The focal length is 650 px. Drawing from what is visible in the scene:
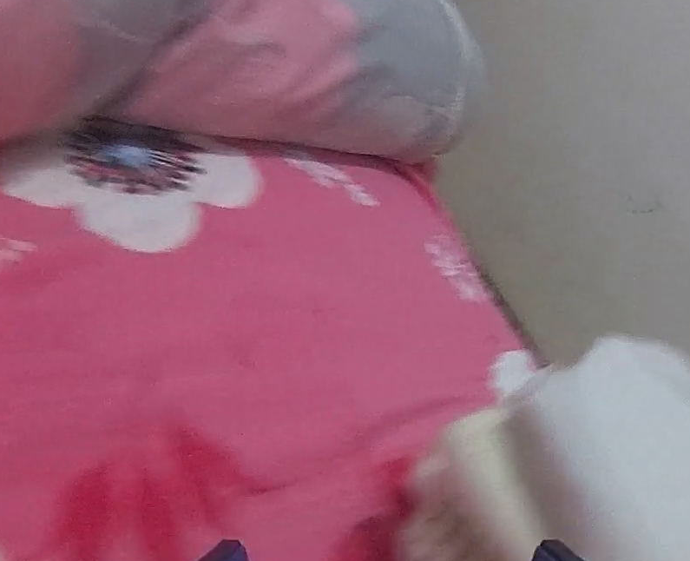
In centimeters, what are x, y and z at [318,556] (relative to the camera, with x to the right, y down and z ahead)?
(-1.6, 14.9, 33.1)

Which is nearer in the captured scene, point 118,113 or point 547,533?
point 547,533

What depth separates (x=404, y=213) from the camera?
625 mm

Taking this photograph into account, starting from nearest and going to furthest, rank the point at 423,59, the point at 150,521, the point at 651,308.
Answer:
1. the point at 150,521
2. the point at 423,59
3. the point at 651,308

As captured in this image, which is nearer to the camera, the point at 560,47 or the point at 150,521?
the point at 150,521

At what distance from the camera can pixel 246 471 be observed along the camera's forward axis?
348mm

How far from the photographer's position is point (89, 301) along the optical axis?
0.38 m

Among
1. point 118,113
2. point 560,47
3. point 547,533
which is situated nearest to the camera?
point 547,533

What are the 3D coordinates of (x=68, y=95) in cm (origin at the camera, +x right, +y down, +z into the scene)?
(-19.9, -14.0, 42.8)

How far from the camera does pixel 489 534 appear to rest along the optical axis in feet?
0.87

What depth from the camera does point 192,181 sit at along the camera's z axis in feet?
1.65

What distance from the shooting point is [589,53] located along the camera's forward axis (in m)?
1.34

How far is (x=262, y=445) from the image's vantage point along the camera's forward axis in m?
0.37

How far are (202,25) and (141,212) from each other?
0.15 meters

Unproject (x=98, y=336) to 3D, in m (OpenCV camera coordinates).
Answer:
(-0.146, 0.029, 0.363)

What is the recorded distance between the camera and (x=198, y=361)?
386 mm

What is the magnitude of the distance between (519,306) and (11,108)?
50.98 inches

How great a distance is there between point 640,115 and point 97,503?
50.75 inches

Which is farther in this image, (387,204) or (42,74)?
(387,204)

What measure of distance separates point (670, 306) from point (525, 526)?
3.592 ft

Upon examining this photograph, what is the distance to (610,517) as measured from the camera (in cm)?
21.9

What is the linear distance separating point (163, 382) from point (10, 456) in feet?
0.34

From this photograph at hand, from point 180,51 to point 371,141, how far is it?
0.755ft
